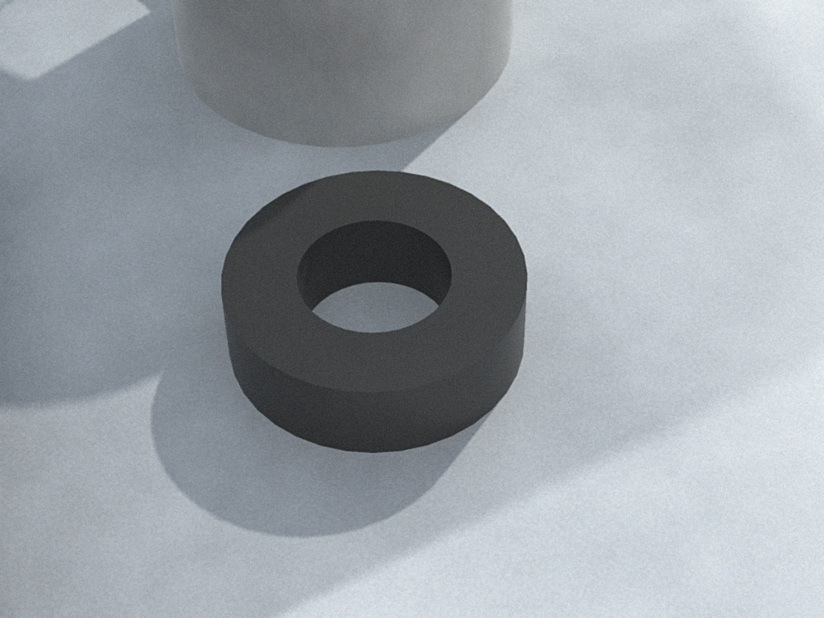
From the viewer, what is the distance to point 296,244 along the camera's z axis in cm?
37.5

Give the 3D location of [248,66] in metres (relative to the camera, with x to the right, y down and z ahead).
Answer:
(-0.038, -0.056, 0.412)

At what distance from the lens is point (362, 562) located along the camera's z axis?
34.3 centimetres

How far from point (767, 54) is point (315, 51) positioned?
118 mm

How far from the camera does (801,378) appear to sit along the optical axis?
0.373 metres

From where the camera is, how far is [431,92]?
419 millimetres

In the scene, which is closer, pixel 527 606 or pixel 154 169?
pixel 527 606

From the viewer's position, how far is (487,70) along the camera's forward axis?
43.0 centimetres

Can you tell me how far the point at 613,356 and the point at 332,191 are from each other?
7.0cm

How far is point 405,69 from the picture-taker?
410mm

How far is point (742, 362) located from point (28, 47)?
0.197 m

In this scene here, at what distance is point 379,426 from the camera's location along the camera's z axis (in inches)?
13.97

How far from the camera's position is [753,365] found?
1.232 feet

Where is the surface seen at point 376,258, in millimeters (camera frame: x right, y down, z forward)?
(-8, -11, 388)

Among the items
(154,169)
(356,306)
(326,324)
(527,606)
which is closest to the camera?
(527,606)

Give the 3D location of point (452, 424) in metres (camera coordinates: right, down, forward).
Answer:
(0.008, 0.023, 0.361)

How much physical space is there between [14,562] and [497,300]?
108 mm

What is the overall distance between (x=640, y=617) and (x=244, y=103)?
0.160m

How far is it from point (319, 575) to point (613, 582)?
56 mm

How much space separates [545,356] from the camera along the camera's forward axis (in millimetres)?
378

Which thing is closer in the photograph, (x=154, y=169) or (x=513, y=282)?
(x=513, y=282)

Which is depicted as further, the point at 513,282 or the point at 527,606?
the point at 513,282

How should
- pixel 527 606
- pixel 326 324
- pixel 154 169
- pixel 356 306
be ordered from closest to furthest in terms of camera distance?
pixel 527 606
pixel 326 324
pixel 356 306
pixel 154 169
